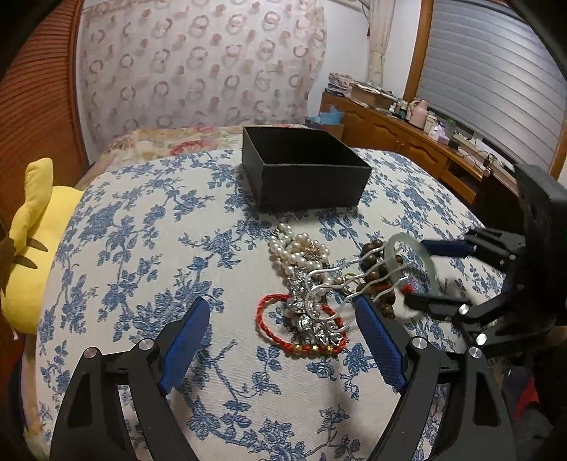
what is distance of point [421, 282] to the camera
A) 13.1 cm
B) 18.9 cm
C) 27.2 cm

B)

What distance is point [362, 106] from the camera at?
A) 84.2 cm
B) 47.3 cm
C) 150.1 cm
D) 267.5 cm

C)

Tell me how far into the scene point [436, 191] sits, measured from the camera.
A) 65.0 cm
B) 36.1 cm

B)

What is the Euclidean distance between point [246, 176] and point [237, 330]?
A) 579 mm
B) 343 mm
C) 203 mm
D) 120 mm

C)

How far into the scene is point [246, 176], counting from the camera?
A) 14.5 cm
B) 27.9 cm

B)

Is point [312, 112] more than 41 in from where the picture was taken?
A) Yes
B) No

A)

